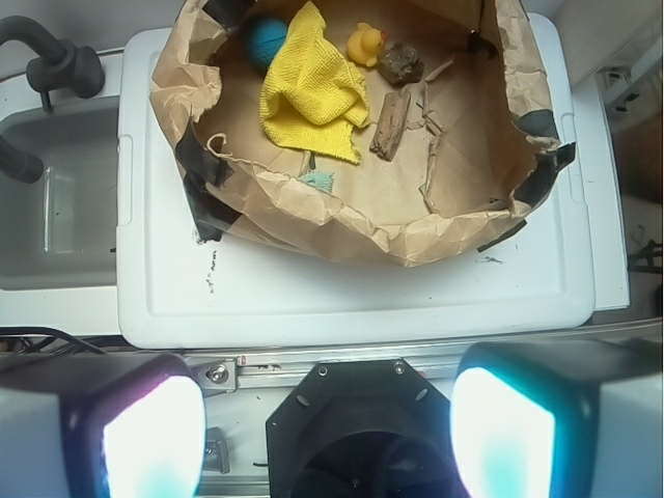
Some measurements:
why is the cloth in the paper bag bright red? The cloth in the bag is actually yellow, not red.
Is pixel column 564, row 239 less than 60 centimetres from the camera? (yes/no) Yes
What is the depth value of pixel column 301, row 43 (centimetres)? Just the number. 24.9
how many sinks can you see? There is one sink in view.
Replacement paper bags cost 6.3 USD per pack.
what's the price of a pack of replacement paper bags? A pack costs 6.3 USD.
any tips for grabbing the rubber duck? Pinch its body gently from above.
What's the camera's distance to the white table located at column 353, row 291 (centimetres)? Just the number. 28.2
